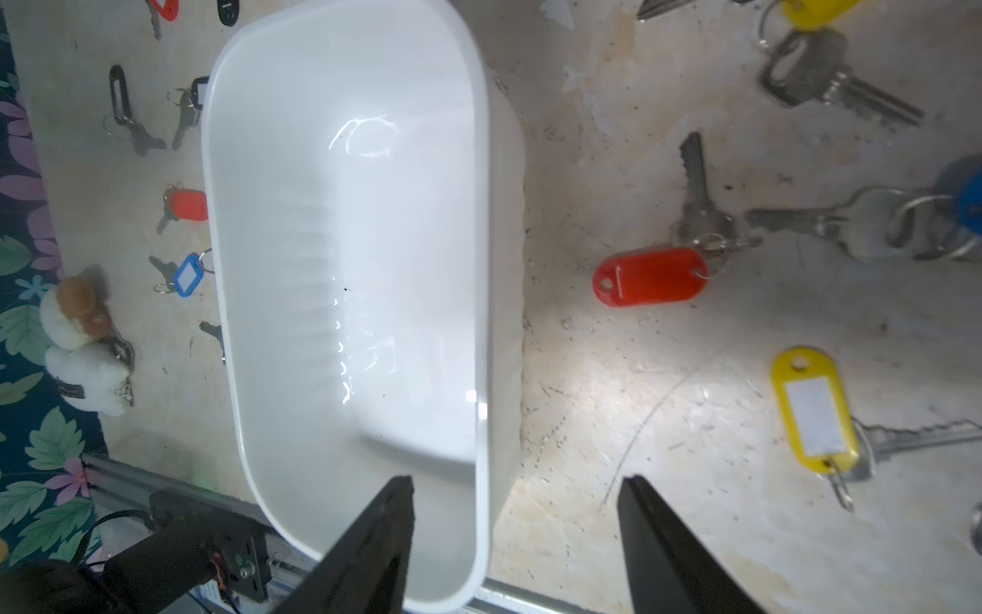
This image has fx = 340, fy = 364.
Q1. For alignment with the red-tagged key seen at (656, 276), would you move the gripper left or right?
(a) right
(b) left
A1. (a) right

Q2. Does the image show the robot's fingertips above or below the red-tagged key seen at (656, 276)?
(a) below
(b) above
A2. (a) below

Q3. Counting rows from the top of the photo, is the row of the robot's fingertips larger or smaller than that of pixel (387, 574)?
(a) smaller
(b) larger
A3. (a) smaller

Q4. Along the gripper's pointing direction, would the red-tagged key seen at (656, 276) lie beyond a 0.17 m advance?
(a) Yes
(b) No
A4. (b) No

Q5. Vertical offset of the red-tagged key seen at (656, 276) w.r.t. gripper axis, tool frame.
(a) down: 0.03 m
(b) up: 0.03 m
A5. (b) up: 0.03 m

